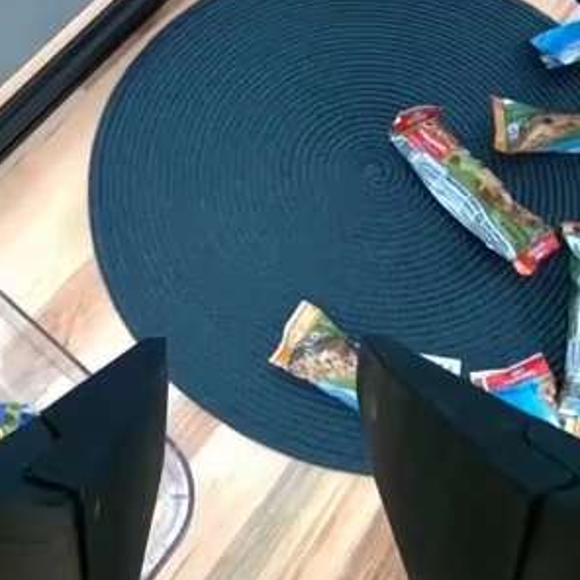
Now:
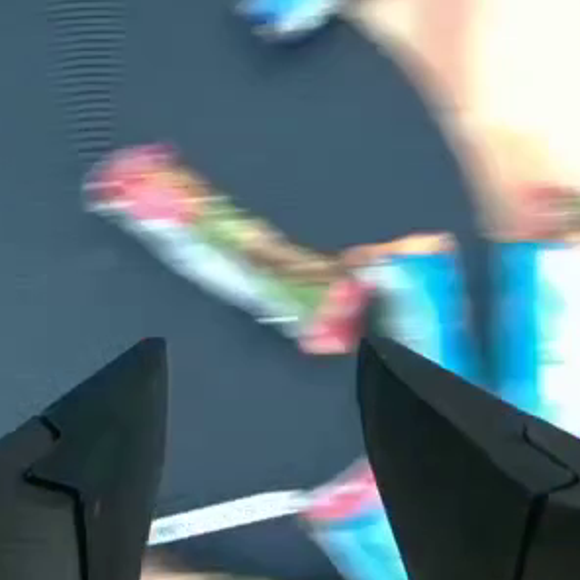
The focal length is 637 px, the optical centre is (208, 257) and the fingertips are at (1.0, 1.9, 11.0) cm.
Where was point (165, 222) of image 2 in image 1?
[430, 157]
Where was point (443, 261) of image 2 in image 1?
out of view
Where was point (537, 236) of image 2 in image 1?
out of view
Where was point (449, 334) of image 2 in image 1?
out of view
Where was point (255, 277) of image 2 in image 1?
[484, 210]
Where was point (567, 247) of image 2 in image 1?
out of view
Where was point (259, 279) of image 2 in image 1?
[487, 212]
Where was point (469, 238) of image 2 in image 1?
out of view
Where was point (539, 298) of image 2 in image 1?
out of view
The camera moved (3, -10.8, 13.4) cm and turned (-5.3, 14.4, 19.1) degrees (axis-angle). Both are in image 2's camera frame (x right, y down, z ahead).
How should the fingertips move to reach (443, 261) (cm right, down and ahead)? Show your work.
Match in image 1: out of view, so can't triangulate
Estimated depth ≈ 29.5 cm
Right of the camera = (x − centre x) × depth ÷ focal length = (443 − 208) × 29.5 ÷ 637 = 10.9 cm
Down from the camera = (y − centre y) × depth ÷ focal length = (261 − 257) × 29.5 ÷ 637 = 0.2 cm
From the fingertips = (right, down, depth) − fingertips = (10.9, 0.2, 29.5) − (1.0, 1.9, 11.0) = (9.9, -1.7, 18.5) cm
If I closed now, would that point be between the fingertips? no
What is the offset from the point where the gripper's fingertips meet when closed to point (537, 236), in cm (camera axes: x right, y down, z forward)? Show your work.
Match in image 1: out of view, so can't triangulate
Estimated depth ≈ 30.5 cm
Right of the camera = (x − centre x) × depth ÷ focal length = (537 − 208) × 30.5 ÷ 637 = 15.8 cm
Down from the camera = (y − centre y) × depth ÷ focal length = (236 − 257) × 30.5 ÷ 637 = -1.0 cm
From the fingertips = (right, down, depth) − fingertips = (15.8, -1.0, 30.5) − (1.0, 1.9, 11.0) = (14.8, -2.9, 19.5) cm
If I closed now, would that point be between the fingertips? no
